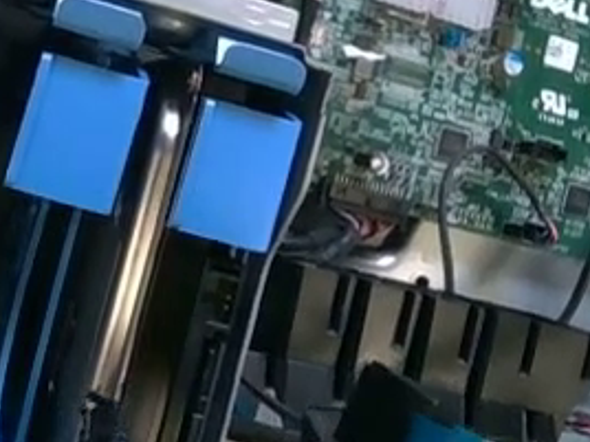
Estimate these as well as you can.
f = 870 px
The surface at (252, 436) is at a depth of 23cm.
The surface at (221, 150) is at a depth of 17cm.
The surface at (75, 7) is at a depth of 15cm.
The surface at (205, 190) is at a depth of 17cm.
